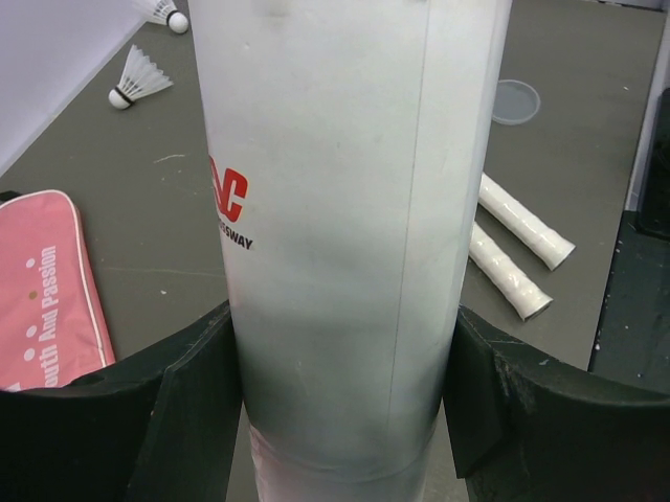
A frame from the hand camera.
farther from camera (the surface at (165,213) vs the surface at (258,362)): The surface at (165,213).
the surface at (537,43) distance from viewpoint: 52.7 cm.
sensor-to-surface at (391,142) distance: 6.6 cm.
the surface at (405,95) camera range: 6.3 cm.
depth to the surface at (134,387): 6.8 cm.
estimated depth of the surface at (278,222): 7.5 cm.
